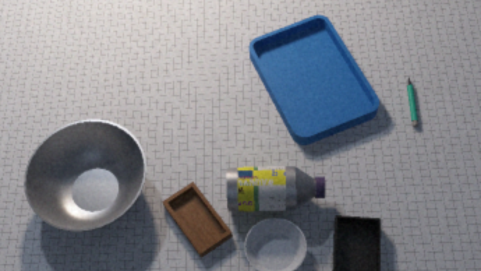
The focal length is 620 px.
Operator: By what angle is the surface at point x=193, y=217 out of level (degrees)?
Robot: 0°.
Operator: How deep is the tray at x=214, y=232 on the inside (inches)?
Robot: 0.5 inches.
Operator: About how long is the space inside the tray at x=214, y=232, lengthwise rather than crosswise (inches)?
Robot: 3.4 inches.
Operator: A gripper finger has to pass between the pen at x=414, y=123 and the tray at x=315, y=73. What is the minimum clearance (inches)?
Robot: 1.9 inches.
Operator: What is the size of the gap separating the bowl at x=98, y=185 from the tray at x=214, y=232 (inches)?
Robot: 1.4 inches.
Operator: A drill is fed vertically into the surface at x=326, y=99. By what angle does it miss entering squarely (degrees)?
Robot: 0°.
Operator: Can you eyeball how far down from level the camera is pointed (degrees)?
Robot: 60°.
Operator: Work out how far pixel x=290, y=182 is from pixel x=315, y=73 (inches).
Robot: 9.0 inches.
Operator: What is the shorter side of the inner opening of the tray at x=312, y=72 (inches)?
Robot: 4.9 inches.
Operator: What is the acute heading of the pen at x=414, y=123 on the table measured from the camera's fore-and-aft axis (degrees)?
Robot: 4°.
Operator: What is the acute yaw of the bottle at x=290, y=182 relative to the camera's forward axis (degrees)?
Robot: 86°.
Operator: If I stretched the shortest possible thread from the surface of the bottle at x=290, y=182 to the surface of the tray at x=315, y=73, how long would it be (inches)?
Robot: 2.2 inches.
